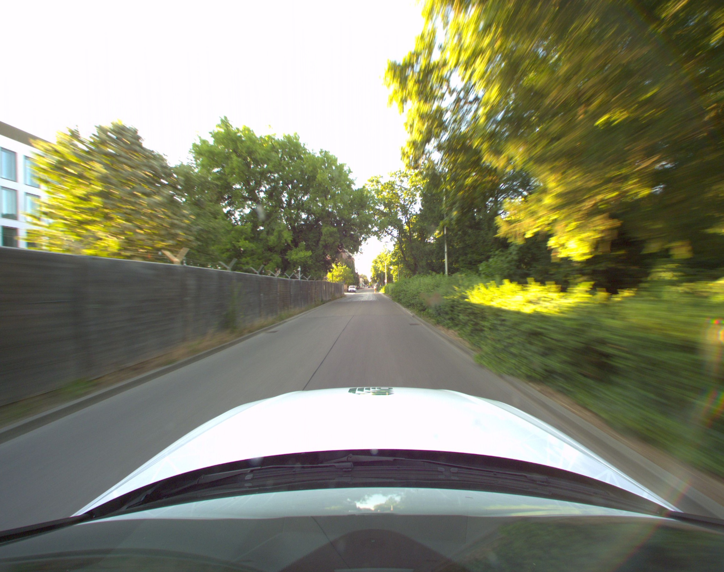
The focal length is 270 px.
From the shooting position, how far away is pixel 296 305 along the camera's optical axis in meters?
17.6

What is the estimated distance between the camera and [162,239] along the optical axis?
27.2 feet

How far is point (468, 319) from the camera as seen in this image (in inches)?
284

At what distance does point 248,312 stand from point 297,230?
2045cm

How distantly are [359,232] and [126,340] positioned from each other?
20470mm

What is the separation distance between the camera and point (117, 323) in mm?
5067

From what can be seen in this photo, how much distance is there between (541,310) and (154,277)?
24.9 feet

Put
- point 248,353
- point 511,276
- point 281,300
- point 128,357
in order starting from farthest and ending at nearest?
point 281,300
point 511,276
point 248,353
point 128,357

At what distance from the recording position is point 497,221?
5.52 m

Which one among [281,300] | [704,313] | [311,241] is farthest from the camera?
[311,241]

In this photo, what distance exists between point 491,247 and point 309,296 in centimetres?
1345

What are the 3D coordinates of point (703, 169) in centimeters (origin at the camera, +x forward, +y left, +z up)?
(329, -408, 137)

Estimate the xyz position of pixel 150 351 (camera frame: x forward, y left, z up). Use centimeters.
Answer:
(577, 462, -141)

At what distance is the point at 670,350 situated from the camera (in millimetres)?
2280

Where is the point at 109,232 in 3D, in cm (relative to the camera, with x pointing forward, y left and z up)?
(855, 813, 162)

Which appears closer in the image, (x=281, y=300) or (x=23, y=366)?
(x=23, y=366)

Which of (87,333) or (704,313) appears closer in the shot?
(704,313)

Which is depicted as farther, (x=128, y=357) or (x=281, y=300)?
(x=281, y=300)

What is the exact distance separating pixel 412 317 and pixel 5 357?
1223cm

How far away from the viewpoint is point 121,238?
27.8 ft

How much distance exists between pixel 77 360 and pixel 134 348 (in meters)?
1.05

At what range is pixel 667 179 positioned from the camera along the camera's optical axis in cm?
340

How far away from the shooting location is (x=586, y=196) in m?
4.08
